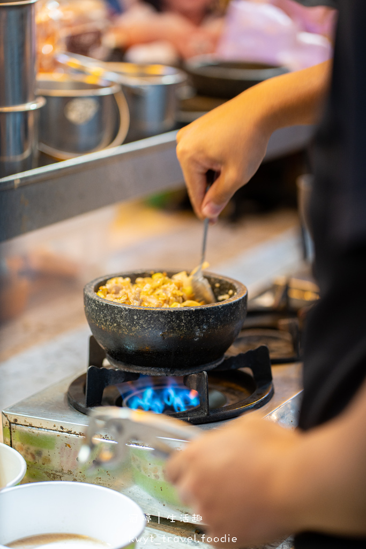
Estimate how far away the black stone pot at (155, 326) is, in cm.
148.8
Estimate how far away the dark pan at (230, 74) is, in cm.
232.6
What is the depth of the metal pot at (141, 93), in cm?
196.7
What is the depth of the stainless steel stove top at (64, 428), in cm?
149.6
